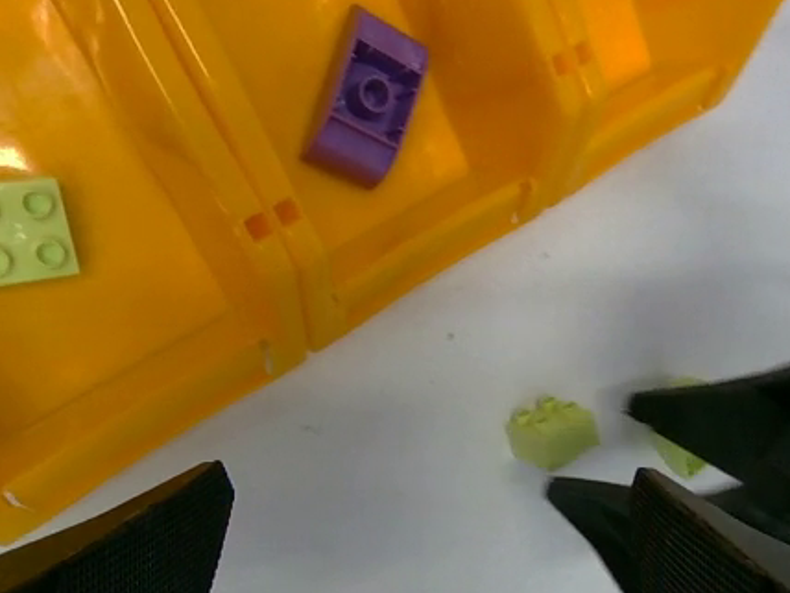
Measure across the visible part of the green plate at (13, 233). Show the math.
True size: about 3.1 cm
Edge pixels: (5, 182), (20, 282)
Size in the image = sqrt((20 - 5)^2 + (282 - 182)^2) = 101 px
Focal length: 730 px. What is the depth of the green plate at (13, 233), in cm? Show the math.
Depth = focal length * true size / size in the image = 730 * 3.1 / 101 = 22.4 cm
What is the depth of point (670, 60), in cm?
34.9
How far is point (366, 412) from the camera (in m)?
0.32
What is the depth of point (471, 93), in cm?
28.9
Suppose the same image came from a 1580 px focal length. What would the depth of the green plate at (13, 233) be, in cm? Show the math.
Depth = focal length * true size / size in the image = 1580 * 3.1 / 101 = 48.5 cm
